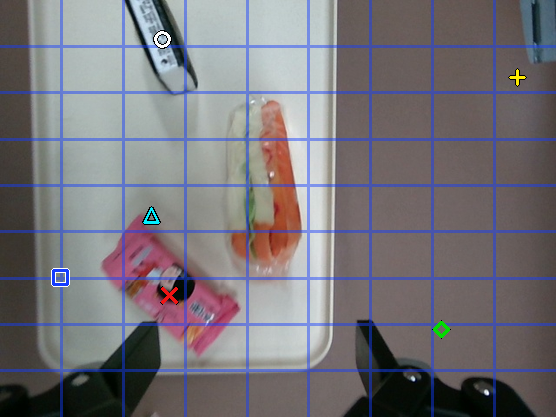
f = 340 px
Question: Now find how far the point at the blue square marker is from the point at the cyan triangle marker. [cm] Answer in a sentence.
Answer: The real-world distance between the point at the cyan triangle marker and the point at the blue square marker is approximately 10.1 cm.

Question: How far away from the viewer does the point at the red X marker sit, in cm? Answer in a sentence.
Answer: The point at the red X marker has a depth from the camera of 27.8 cm.

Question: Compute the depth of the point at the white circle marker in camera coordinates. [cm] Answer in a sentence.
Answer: The camera is separated from the point at the white circle marker by 24.8 cm.

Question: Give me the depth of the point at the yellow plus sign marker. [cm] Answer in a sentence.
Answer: From the look of it, the point at the yellow plus sign marker is 32.7 cm from the camera.

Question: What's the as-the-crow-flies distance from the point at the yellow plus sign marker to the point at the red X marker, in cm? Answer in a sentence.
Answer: distance from the point at the yellow plus sign marker to the point at the red X marker is roughly 38.6 cm

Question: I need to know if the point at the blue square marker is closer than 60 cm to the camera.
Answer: Yes.

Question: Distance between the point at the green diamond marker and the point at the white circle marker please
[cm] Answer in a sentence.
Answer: The estimated distance from the point at the white circle marker to the point at the green diamond marker is 36.4 cm.

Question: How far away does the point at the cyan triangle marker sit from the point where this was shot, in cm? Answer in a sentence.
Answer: The point at the cyan triangle marker has a depth from the camera of 30.8 cm.

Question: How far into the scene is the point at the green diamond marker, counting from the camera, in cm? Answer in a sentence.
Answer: The point at the green diamond marker has a depth from the camera of 33.6 cm.

